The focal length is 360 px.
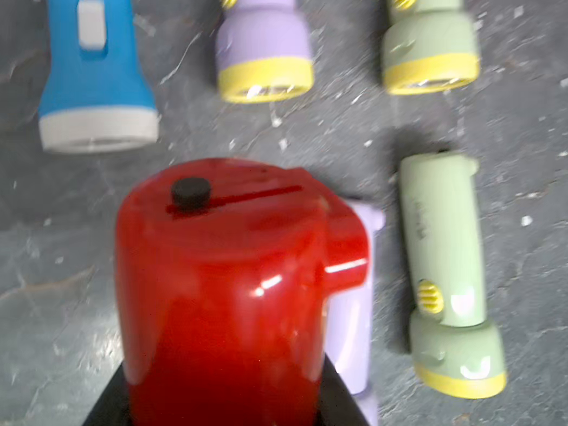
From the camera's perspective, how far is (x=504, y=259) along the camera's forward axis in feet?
0.940

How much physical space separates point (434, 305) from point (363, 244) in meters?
0.176

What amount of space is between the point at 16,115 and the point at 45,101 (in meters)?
0.042

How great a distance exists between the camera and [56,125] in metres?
0.125

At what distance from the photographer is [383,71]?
21.2cm

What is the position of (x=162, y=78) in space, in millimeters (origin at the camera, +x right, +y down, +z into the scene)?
(-63, -65, 174)

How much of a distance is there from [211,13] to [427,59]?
114mm

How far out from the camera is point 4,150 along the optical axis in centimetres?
15.0

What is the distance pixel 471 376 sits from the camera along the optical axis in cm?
22.6

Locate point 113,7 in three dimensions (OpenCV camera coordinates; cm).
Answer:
(-7.0, -7.9, 13.2)

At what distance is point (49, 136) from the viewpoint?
0.127 metres

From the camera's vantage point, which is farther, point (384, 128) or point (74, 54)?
point (384, 128)

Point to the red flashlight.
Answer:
(224,326)

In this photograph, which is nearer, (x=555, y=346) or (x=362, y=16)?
(x=362, y=16)

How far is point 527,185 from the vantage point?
28.6 cm

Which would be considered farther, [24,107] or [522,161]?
[522,161]

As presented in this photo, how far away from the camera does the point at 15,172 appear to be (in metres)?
0.154

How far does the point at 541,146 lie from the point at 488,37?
3.32 inches

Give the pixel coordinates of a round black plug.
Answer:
[191,193]
